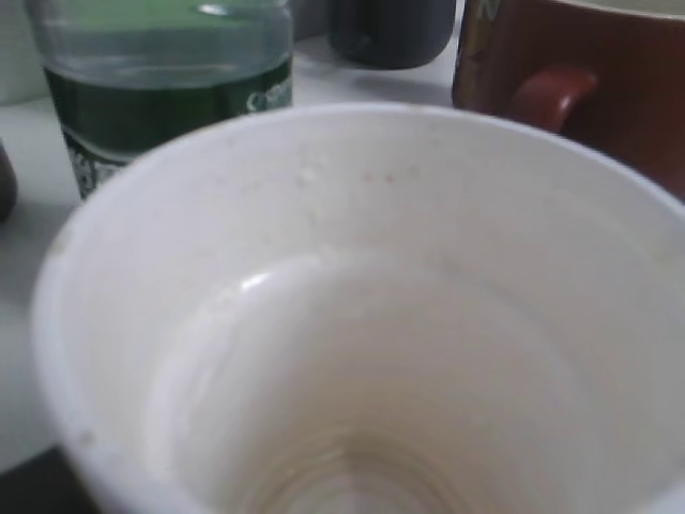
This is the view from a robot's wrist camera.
Question: Depth to the spot at pixel (672, 119), please. Use cm. No need to be exact. Number only.
Answer: 16

Question: Say the depth of the spot at pixel (401, 31). Use cm. No need to be exact. Number only.
Answer: 33

Question: Camera distance of the spot at pixel (19, 104) in cm? No need to be exact. Number only.
Answer: 29

Question: Compute the depth of the spot at pixel (59, 176) in camera coordinates. Use cm. No need to be exact. Number only.
Answer: 22

Question: the depth at the spot at pixel (26, 222) in cm? No need to be exact. Number only.
Answer: 20

Question: Determine the distance from the spot at pixel (672, 119) to the spot at pixel (396, 64). Use cm. No need to be exact. Number only.
Answer: 21

Question: Find the depth of the spot at pixel (396, 64). Use cm. No need to be exact. Number only.
Answer: 34

Question: Camera distance of the spot at pixel (347, 74) in cm? No need to be exact. Number only.
Answer: 34

